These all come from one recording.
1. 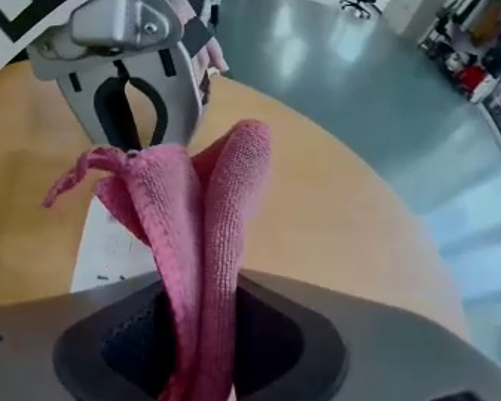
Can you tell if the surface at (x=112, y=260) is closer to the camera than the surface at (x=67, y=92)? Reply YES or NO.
NO
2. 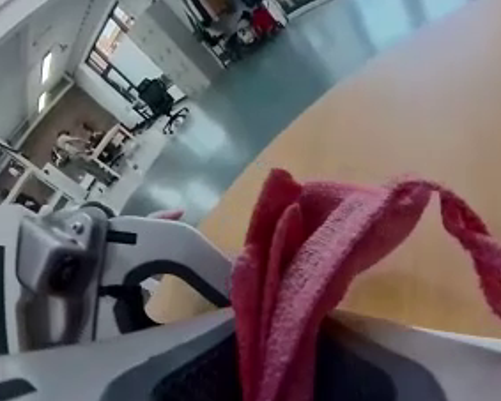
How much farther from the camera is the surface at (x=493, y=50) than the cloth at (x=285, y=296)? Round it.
approx. 7 centimetres
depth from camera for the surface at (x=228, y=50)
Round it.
approx. 335 centimetres
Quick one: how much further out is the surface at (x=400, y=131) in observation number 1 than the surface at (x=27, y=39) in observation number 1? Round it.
approx. 161 centimetres
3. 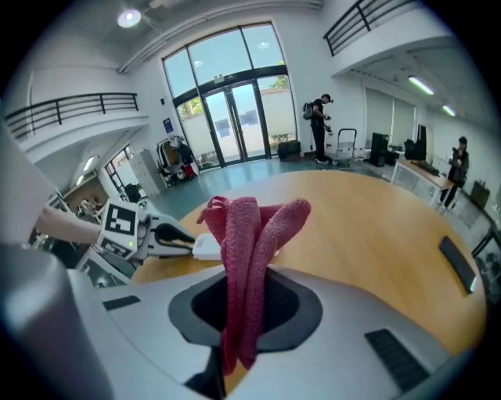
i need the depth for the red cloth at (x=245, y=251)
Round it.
approx. 8 centimetres
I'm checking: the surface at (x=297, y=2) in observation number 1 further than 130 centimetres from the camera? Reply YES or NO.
YES
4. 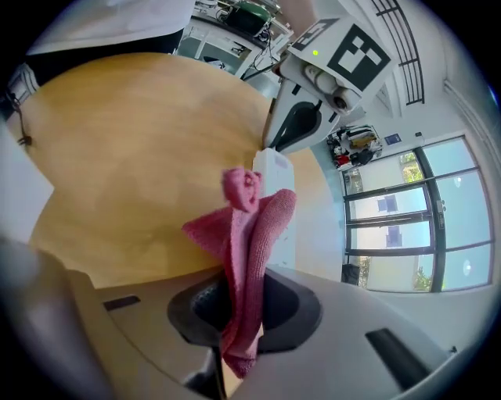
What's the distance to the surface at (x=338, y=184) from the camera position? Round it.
approx. 263 centimetres
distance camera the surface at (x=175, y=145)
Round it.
approx. 11 centimetres
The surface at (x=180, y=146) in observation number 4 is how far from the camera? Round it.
approx. 12 centimetres
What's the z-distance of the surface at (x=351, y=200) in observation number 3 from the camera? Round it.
approx. 28 centimetres
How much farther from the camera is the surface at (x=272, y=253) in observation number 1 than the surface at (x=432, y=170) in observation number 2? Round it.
4 centimetres
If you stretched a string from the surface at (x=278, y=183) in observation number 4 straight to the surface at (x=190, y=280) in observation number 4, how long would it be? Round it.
approx. 13 centimetres
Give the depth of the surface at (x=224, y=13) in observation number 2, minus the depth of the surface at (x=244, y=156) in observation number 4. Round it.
270 centimetres
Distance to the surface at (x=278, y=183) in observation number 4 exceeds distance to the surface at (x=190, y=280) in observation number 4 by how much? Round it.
approx. 7 centimetres
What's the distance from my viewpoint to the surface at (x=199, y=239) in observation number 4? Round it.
approx. 9 centimetres
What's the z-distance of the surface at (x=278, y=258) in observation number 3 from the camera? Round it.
approx. 21 centimetres
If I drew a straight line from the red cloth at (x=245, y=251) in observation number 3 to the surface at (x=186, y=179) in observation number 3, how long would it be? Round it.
approx. 383 centimetres
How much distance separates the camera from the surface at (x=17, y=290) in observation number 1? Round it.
approx. 12 centimetres
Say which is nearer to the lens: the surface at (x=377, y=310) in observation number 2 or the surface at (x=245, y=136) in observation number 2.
the surface at (x=377, y=310) in observation number 2
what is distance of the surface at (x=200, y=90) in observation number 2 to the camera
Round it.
approx. 387 centimetres
